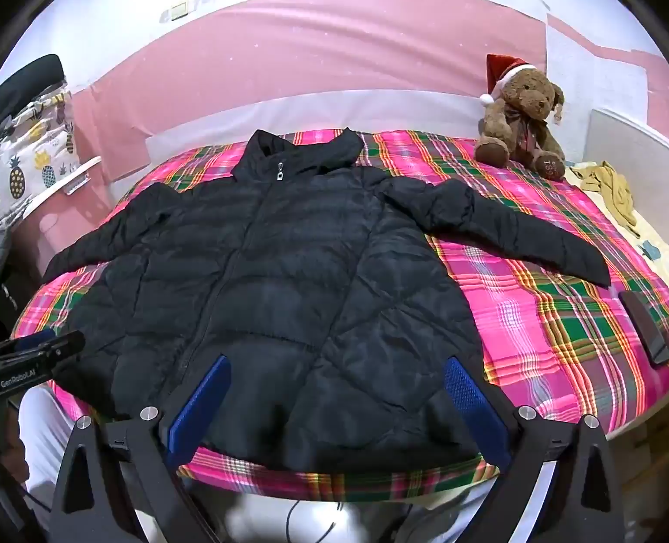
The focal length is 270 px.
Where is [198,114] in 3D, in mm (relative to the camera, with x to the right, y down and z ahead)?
(-549, -646, 845)

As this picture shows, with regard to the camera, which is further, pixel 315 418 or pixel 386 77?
pixel 386 77

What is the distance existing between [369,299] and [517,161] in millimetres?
882

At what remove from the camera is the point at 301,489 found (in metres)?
0.148

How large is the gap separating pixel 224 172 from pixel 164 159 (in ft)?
1.936

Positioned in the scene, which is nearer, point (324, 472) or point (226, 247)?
point (324, 472)

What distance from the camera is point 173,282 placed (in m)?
0.286

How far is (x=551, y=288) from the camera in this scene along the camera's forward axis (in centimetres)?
28.1

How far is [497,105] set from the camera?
2.079 feet

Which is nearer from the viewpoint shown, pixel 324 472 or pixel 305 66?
pixel 324 472

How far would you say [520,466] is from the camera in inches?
1.59

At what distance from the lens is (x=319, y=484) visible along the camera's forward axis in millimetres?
148

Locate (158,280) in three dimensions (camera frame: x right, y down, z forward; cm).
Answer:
(-22.7, 0.9, 29.1)

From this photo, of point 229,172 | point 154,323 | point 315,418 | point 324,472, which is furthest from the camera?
point 229,172

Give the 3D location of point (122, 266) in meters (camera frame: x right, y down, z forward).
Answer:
(-0.324, -0.012, 0.312)

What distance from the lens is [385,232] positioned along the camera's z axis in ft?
1.135

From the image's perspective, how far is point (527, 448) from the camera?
45 millimetres

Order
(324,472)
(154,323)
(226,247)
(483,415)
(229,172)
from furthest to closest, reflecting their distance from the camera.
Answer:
(229,172) > (226,247) > (154,323) > (324,472) > (483,415)

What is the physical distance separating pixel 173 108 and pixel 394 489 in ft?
4.274

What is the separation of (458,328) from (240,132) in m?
1.034

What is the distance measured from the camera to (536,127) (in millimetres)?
605

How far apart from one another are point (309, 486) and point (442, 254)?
0.325 meters

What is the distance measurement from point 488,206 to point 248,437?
0.437 metres
